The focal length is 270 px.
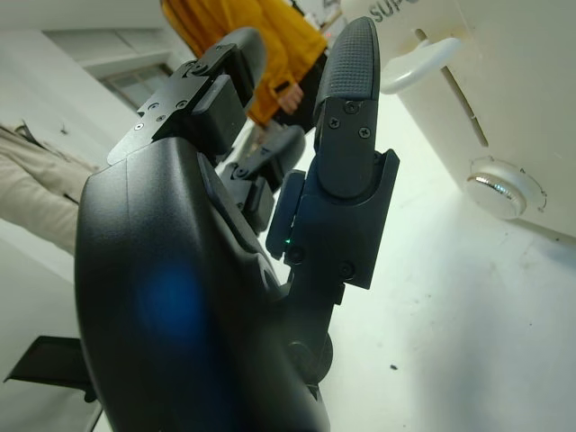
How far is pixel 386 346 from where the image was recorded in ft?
0.65

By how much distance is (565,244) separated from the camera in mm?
156

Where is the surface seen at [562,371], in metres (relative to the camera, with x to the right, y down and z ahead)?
(0.141, 0.081, 0.127)

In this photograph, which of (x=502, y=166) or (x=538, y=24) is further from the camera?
(x=502, y=166)

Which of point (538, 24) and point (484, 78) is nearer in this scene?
point (538, 24)

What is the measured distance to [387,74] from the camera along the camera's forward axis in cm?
12.8

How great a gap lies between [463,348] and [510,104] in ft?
0.47

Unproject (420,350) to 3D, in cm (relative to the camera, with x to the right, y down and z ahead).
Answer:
(9.5, 9.7, 18.1)

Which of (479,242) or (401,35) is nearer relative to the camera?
(401,35)

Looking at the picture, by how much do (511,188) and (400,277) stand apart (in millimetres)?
110

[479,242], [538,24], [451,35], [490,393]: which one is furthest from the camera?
[479,242]

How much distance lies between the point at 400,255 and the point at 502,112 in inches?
5.73

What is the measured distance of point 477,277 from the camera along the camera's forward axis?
0.18 meters

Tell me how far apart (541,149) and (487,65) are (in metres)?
0.05

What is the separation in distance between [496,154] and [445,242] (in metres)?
0.09

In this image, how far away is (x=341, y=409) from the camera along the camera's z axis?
0.20m

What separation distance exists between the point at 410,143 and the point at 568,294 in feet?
0.75

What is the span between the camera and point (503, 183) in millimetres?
144

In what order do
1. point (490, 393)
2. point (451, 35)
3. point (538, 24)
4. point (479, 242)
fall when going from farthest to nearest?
1. point (479, 242)
2. point (490, 393)
3. point (451, 35)
4. point (538, 24)

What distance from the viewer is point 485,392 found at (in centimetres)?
14.4

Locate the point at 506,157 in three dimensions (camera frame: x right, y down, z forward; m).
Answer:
(0.120, -0.028, 0.141)

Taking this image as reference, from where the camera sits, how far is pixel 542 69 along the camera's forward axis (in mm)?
93

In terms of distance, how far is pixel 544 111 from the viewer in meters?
0.10
